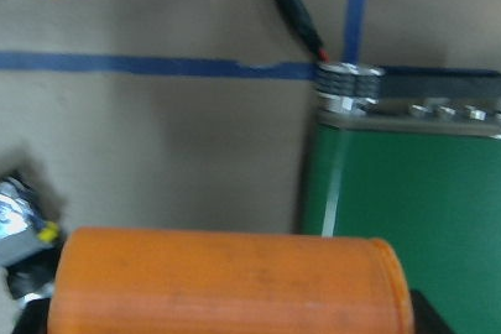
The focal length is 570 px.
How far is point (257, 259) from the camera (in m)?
0.139
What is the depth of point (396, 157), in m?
0.256
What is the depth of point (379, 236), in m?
0.264
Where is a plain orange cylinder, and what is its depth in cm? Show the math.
Location: (163, 313)
Edges: (50, 314), (411, 314)
Size in pixels = 411 - 50 = 361 px
Physical size ≈ 8.3 cm
Distance = focal length × physical size / size in pixels = 570 × 8.3 / 361 = 13.1 cm
